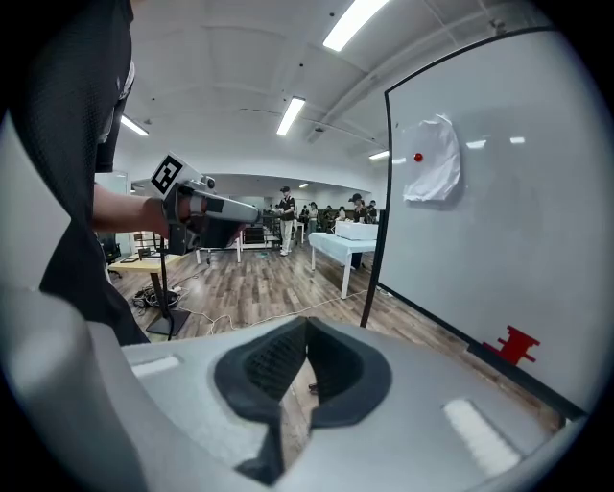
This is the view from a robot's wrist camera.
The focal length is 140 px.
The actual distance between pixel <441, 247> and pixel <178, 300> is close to 2.60m.
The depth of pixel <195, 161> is 3.16m.
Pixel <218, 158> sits 3.36m from the camera.
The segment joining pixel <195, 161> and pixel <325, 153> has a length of 3.99m.
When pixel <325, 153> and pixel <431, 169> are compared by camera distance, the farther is pixel <325, 153>.
